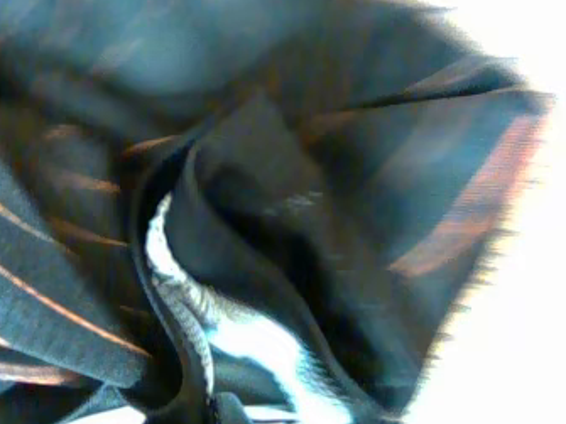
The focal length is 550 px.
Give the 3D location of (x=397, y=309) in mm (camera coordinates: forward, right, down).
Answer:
(134, 26, 23)

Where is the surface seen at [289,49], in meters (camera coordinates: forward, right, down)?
(0.115, 0.001, -0.033)

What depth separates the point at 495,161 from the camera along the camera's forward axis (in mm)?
122

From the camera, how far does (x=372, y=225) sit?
0.128 metres

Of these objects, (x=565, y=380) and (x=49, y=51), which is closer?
(x=49, y=51)

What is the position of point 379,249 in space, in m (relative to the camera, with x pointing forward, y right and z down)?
(0.129, 0.021, 0.009)

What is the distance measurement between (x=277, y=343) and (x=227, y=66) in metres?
0.064

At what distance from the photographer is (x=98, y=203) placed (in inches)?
4.85

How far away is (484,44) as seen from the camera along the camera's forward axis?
11.2 centimetres

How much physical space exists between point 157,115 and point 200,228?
0.089 feet

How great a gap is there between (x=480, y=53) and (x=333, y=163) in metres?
0.035

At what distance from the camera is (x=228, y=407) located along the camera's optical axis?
0.271ft

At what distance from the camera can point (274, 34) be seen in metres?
0.114

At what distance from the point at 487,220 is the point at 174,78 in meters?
0.075

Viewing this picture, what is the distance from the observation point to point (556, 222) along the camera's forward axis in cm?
12.8

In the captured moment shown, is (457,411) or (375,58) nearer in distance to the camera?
(375,58)

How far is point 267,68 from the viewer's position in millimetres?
117

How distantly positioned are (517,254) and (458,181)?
24 mm

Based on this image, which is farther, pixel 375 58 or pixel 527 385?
pixel 527 385

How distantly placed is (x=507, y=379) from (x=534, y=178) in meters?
0.056

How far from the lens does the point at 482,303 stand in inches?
5.48
